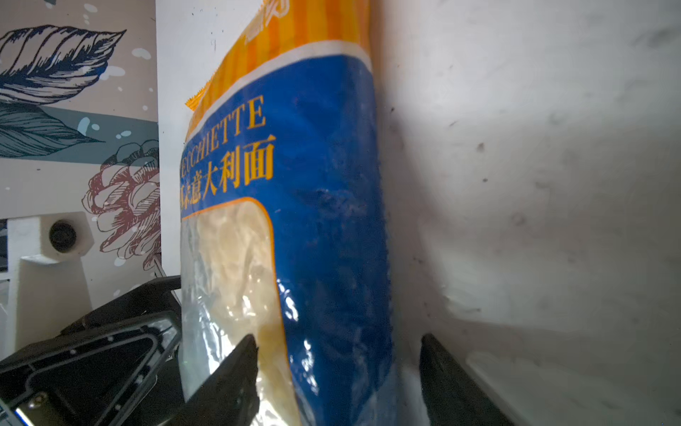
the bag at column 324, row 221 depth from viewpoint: 8.2 centimetres
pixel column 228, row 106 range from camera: 10.9 centimetres
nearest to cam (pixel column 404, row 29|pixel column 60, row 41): pixel column 404, row 29
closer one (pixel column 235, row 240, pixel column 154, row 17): pixel column 235, row 240
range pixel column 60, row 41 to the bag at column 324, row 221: 59.3 centimetres
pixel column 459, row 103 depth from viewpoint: 8.3 centimetres
